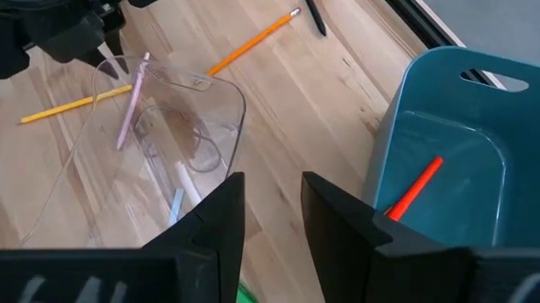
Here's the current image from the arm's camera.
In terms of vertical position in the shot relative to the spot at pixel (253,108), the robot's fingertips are further down.
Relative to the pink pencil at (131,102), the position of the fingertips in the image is lower.
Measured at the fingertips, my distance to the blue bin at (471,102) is 14 in.
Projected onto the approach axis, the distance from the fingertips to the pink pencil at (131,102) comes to 13 in.
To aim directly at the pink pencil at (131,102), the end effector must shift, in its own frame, down.
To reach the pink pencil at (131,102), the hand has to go left.
